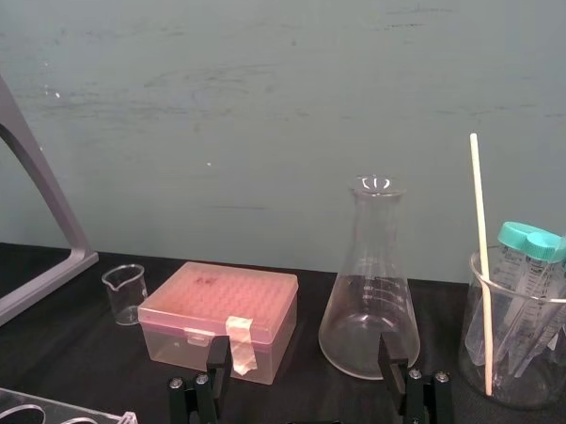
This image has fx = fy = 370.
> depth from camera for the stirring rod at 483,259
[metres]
0.267 m
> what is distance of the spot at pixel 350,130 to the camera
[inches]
24.7 in
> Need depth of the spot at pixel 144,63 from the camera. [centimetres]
67.4 cm
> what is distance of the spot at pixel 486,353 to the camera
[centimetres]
26.3 cm
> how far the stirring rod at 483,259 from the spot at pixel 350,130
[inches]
15.8 in
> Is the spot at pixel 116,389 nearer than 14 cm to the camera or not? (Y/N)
N
